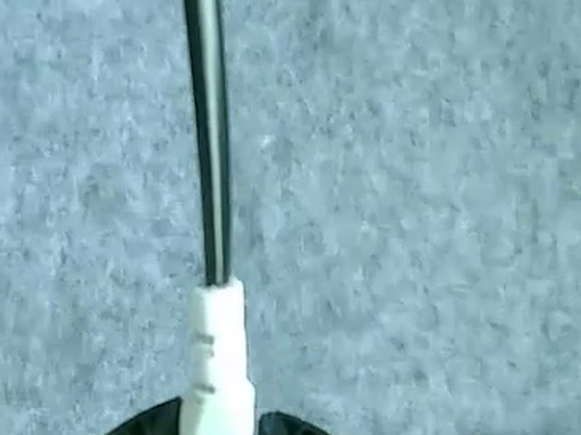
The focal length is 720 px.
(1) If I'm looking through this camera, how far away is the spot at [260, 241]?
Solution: Somewhere near 190 mm.
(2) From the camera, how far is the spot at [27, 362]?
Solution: About 179 mm.
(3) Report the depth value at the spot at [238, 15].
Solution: About 189 mm.
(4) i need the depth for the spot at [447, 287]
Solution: I'd estimate 200 mm.
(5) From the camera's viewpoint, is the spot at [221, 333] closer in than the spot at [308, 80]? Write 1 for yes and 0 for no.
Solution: 1
